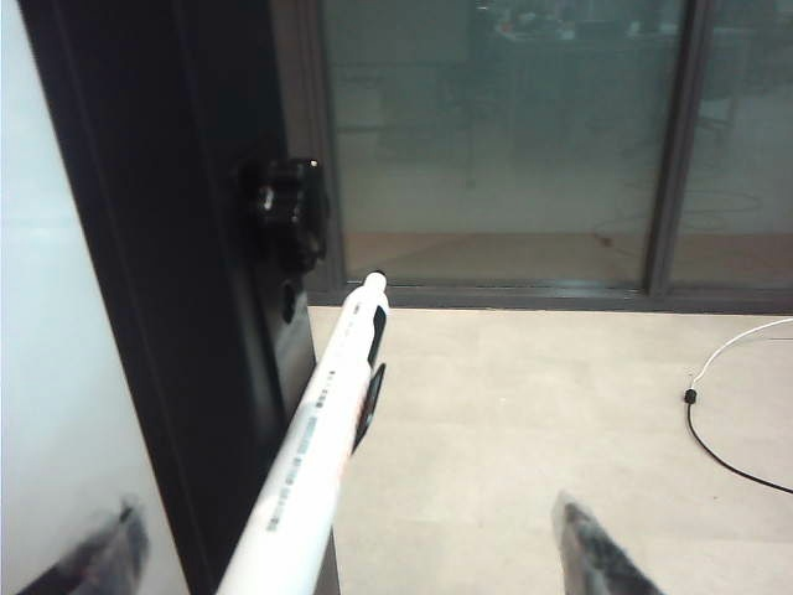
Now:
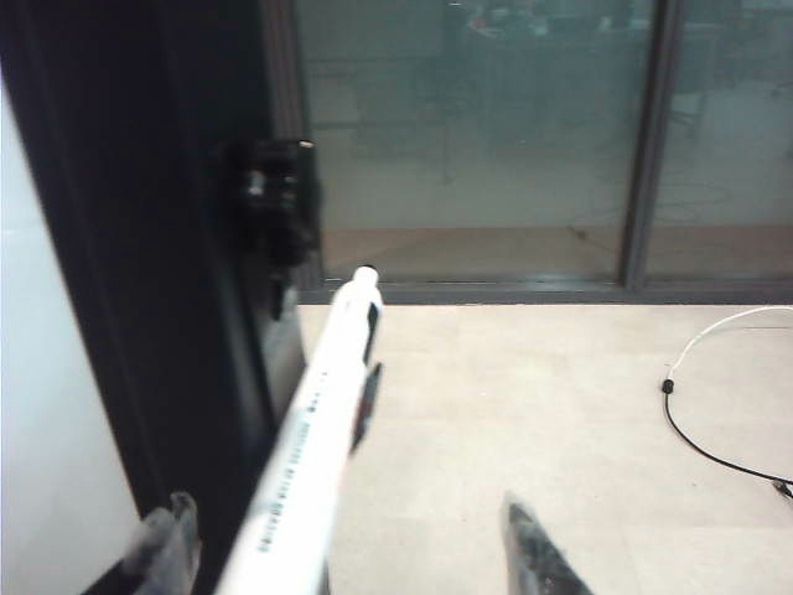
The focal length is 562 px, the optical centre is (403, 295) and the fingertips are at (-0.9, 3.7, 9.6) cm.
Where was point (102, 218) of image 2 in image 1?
[132, 227]
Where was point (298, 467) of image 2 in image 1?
[305, 457]
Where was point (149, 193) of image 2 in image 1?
[174, 207]
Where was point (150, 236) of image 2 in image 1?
[174, 244]
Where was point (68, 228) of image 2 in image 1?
[102, 234]
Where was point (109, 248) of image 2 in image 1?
[138, 254]
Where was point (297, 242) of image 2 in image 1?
[306, 252]
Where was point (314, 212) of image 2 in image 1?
[323, 223]
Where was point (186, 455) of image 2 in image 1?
[206, 445]
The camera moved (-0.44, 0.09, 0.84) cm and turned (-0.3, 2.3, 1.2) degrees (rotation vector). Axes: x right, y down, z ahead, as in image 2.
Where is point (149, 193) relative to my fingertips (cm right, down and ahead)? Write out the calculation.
In image 1: (174, 207)
Lens distortion: small
Corrected for the turn = (174, 207) rotated by (0.3, -2.3, -1.2) degrees = (145, 208)
Parallax in y = 208 - 193 = 15 px
Pixels from centre = 208 - 295 = -87 px
Depth = (focal length * move down - pixels from centre * move ahead) / parallax = (562 * 0.09 - (-87) * 0.84) / 15 = (50.58 - (-73.08)) / 15 = 123.66 / 15 = 8.2 cm
Right of the camera = (x - centre x) * depth / focal length = (149 - 403) * 8.2 / 562 = -3.7 cm
Down from the camera = (y - centre y) * depth / focal length = (193 - 295) * 8.2 / 562 = -1.5 cm
Offset = (right, down, depth) - fingertips = (-3.7, -1.5, 8.2) - (-0.9, 3.7, 9.6) = (-2.8, -5.2, -1.4) cm
Between the fingers? no
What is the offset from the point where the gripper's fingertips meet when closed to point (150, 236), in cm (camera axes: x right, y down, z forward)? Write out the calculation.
In image 1: (174, 244)
Lens distortion: small, but there's too little parallax to triangulate reliably
Depth ≈ 8.5 cm
Right of the camera = (x - centre x) * depth / focal length = (150 - 403) * 8.5 / 562 = -3.8 cm
Down from the camera = (y - centre y) * depth / focal length = (236 - 295) * 8.5 / 562 = -0.9 cm
Offset = (right, down, depth) - fingertips = (-3.8, -0.9, 8.5) - (-0.9, 3.7, 9.6) = (-2.9, -4.6, -1.1) cm
Between the fingers? no
